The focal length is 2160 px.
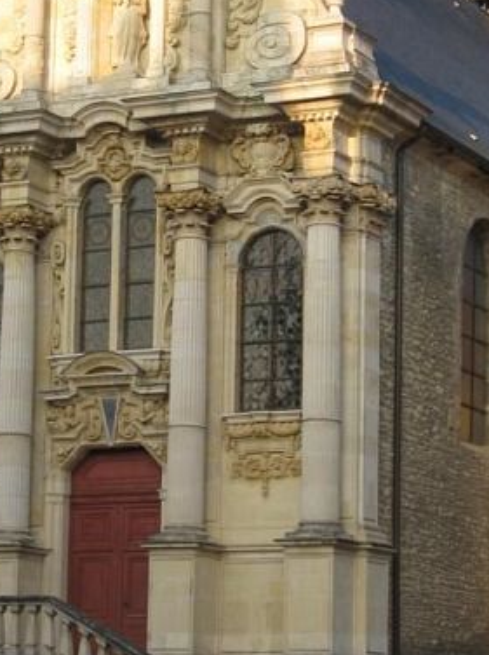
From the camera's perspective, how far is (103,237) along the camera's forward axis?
31.5 metres

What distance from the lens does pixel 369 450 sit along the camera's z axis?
29.0 m

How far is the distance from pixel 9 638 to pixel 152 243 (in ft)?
21.5

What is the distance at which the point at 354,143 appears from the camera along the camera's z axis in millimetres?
29850

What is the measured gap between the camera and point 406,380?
3066 centimetres

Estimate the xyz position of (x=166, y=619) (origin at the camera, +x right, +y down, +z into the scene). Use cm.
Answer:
(-104, 388, 2889)

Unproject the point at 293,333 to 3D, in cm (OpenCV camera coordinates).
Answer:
(67, 8, 2982)

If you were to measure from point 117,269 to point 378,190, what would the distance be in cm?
403

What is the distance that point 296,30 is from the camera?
30349 millimetres

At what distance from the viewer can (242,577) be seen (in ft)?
96.3

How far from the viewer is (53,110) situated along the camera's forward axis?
31.9 metres

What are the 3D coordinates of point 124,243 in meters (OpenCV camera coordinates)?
(-1.73, -1.22, 31.16)

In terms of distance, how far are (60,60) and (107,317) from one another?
4.05 metres

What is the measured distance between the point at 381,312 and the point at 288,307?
4.26 ft

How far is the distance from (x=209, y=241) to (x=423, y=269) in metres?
3.34

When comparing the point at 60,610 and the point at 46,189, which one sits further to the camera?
the point at 46,189

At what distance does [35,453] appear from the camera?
31182mm

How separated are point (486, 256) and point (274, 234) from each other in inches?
213

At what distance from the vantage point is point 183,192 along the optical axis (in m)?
30.1
